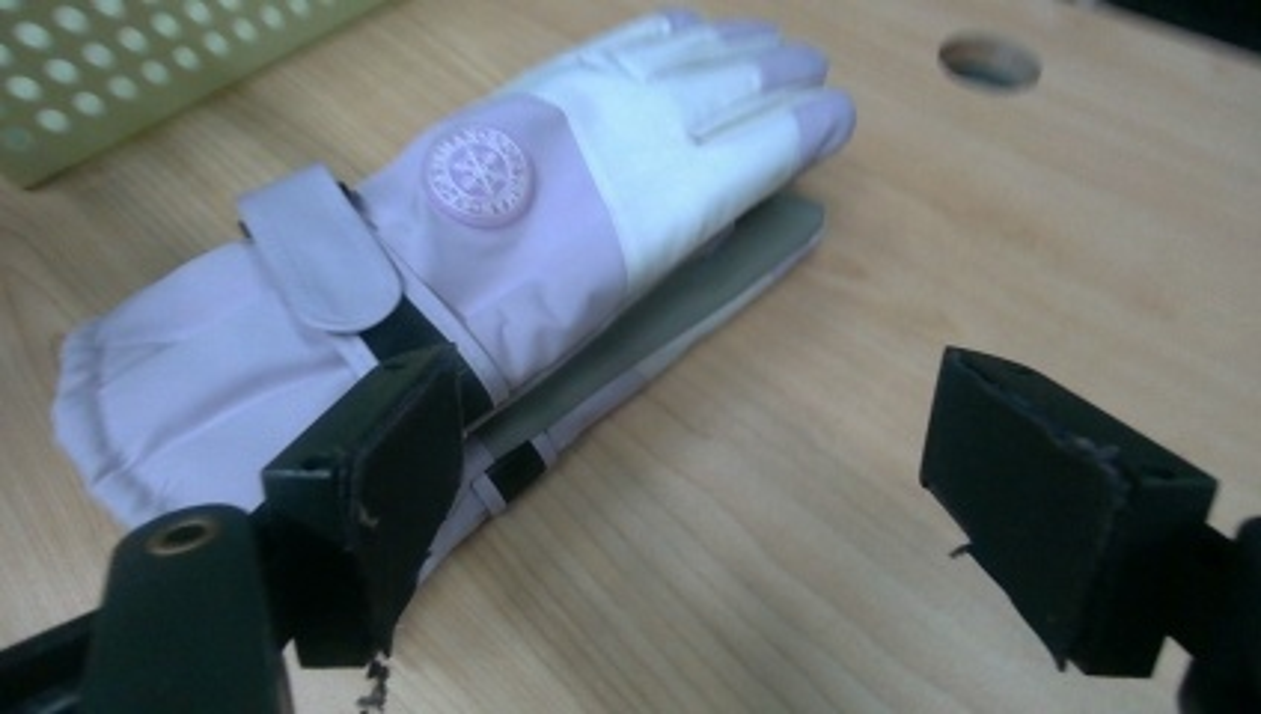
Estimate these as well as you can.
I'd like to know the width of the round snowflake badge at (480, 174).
approx. 3 centimetres
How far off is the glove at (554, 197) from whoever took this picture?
approx. 17 centimetres
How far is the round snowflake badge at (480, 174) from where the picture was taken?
approx. 17 centimetres
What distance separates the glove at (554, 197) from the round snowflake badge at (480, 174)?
approx. 2 centimetres
